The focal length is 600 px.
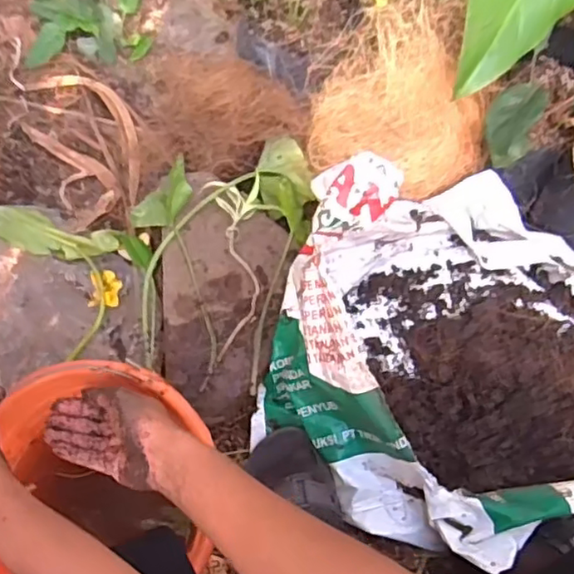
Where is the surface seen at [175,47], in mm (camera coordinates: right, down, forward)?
(-152, -298, 904)

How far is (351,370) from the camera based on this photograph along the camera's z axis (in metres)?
0.54

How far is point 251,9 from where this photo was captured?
2.488ft

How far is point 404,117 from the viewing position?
2.379 feet

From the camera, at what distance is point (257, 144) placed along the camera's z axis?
761mm

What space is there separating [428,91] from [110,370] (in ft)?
1.42

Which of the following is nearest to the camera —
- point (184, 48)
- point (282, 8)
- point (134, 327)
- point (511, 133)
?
point (511, 133)

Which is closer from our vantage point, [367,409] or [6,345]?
[367,409]

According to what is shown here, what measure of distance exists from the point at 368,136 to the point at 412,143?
5.0 centimetres

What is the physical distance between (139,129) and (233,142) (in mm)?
145

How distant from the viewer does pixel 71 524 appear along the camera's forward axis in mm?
381

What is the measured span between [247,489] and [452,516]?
240 mm

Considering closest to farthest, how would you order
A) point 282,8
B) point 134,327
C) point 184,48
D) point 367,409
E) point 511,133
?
point 367,409, point 511,133, point 134,327, point 282,8, point 184,48

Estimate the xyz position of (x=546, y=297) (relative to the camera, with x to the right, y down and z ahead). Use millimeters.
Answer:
(305, 23, 754)

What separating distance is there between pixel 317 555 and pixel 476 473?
29.2cm

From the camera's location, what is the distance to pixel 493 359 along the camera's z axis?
0.66 metres

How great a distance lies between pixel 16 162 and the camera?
2.660ft

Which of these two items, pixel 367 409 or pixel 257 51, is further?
pixel 257 51

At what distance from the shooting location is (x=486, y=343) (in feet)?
2.21

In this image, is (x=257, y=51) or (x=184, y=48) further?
(x=184, y=48)

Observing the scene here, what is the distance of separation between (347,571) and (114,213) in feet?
1.89

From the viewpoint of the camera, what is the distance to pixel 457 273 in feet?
2.51

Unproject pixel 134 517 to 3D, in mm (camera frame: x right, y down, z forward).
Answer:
(-191, 289, 701)
